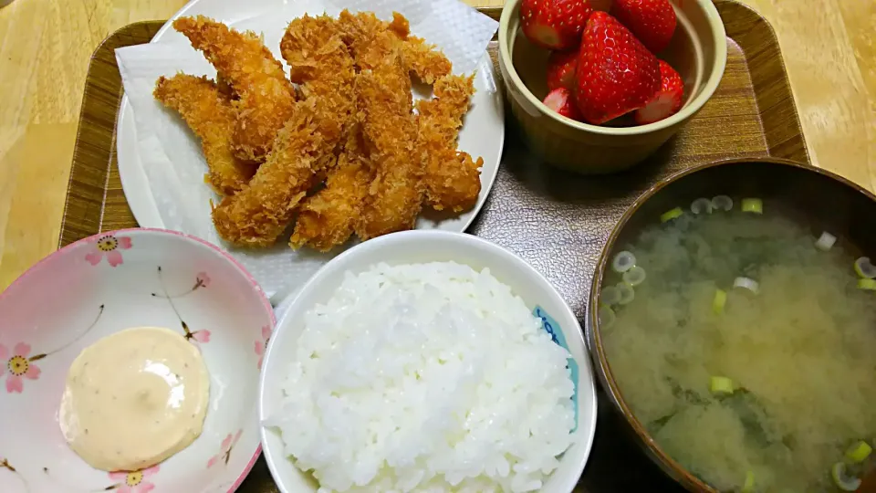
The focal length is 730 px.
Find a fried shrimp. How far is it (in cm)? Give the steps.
Location: (297, 137)
Edge pixels: (251, 245), (338, 31)
Span in the image = sqrt((338 - 251)**2 + (245 - 31)**2) = 231 px
Physical span ~ 9.2 cm
Distance = focal length * physical span / span in the image = 730 * 9.2 / 231 = 29.1 cm
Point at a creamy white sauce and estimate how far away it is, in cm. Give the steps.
Location: (135, 398)
Edge pixels: (71, 445), (199, 351)
Span in the image = sqrt((199 - 71)**2 + (445 - 351)**2) = 159 px
Physical span ~ 5.9 cm
Distance = focal length * physical span / span in the image = 730 * 5.9 / 159 = 27.1 cm
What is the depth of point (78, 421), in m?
0.266
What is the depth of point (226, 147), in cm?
30.1
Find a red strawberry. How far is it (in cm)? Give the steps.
Location: (613, 71)
Edge pixels: (610, 15), (615, 117)
Span in the image = sqrt((615 - 610)**2 + (117 - 15)**2) = 102 px
Physical span ~ 3.7 cm
Distance = focal length * physical span / span in the image = 730 * 3.7 / 102 = 26.5 cm
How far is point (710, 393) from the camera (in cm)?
22.9
